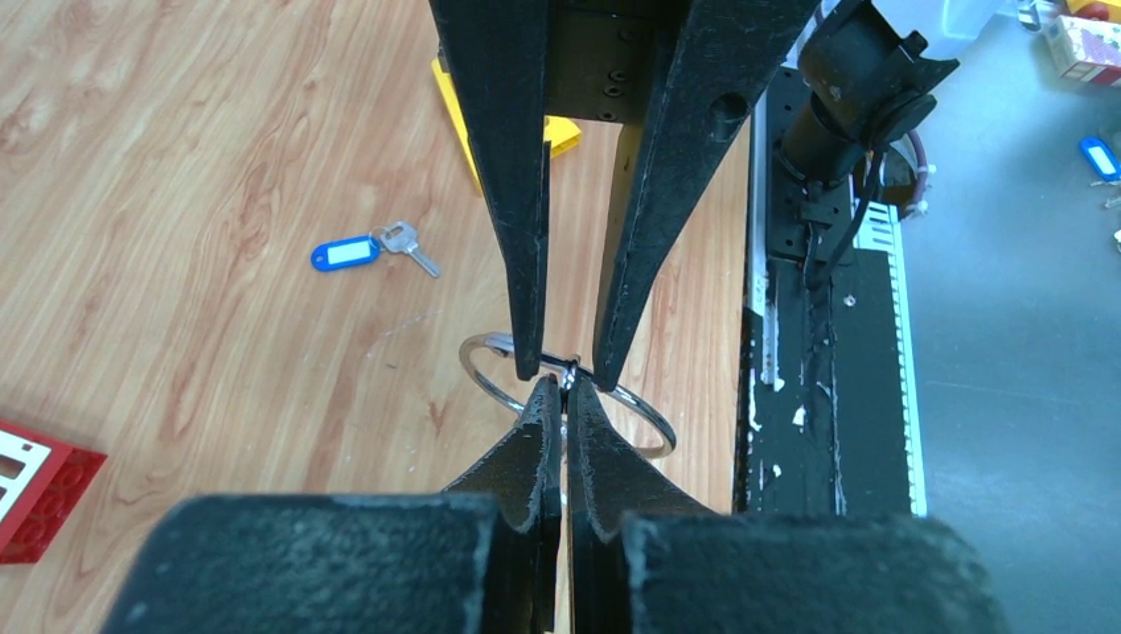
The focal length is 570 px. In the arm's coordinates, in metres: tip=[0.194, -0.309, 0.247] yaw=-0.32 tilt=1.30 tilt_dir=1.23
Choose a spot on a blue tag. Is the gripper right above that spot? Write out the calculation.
Blue tag: pixel (344, 251)
Where the gripper would land: (535, 496)
Offset right in the picture: about -0.140 m
Offset up in the picture: about 0.163 m
Picture right, in the arm's axes = (cos(yaw), sin(yaw)) = (cos(-0.32), sin(-0.32)) = (0.949, -0.315)
Picture up, in the arm's axes = (-sin(yaw), cos(yaw)) = (0.315, 0.949)
Move = offset right * picture right + offset up * picture up = -0.140 * (0.949, -0.315) + 0.163 * (0.315, 0.949) = (-0.082, 0.199) m
New position = tip + move = (0.194, -0.309) + (-0.082, 0.199) = (0.112, -0.110) m
Length of the move = sqrt((-0.082)^2 + 0.199^2) = 0.215 m
Lined up (within 0.02 m)? 0.215 >= 0.02, so no
